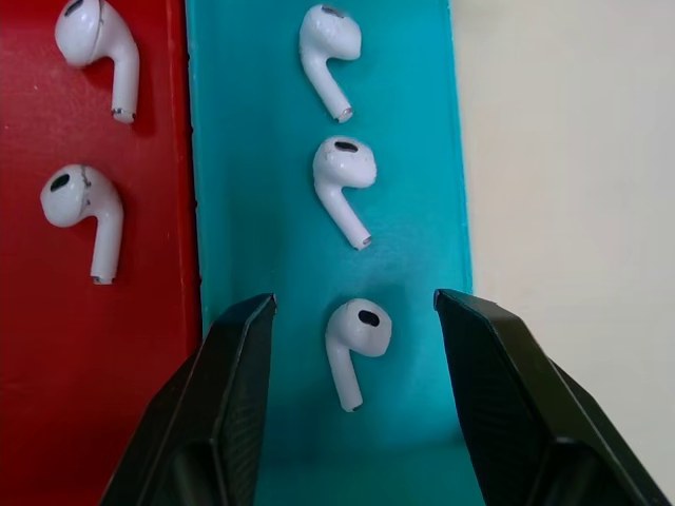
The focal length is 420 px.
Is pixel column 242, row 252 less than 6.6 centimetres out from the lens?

no

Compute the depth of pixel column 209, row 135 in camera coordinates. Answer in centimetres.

11.4 centimetres

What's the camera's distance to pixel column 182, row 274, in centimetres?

11.2 centimetres

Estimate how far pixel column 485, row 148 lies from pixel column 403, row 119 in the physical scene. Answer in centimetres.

2.9 centimetres

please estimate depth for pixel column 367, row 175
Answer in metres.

0.113 metres

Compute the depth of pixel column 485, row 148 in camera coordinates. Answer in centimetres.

13.2 centimetres

